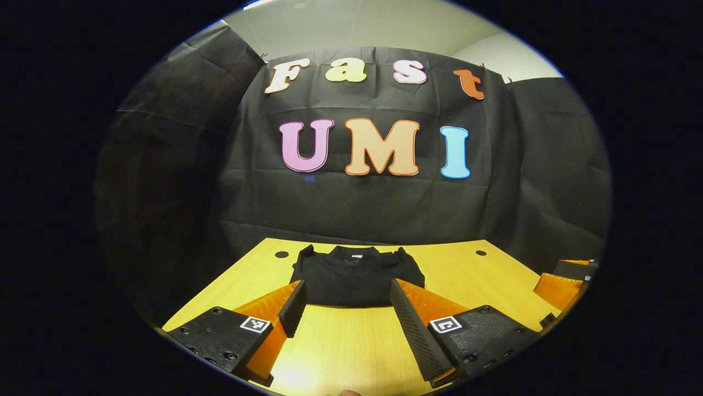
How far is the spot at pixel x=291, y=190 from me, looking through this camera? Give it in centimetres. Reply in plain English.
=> The estimated depth of the spot at pixel x=291, y=190 from the camera is 84 cm.
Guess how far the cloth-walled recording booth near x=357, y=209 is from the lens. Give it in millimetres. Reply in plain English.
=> Relative to the camera, the cloth-walled recording booth near x=357, y=209 sits at a depth of 804 mm.
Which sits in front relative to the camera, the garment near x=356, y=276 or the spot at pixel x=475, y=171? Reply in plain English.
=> Between the garment near x=356, y=276 and the spot at pixel x=475, y=171, the one closer to the camera is the garment near x=356, y=276.
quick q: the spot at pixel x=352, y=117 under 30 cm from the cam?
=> no
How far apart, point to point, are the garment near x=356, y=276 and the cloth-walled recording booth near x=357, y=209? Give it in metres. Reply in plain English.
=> Measured in 3D, the distance from the garment near x=356, y=276 to the cloth-walled recording booth near x=357, y=209 is 0.41 m.
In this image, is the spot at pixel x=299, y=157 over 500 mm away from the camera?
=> yes
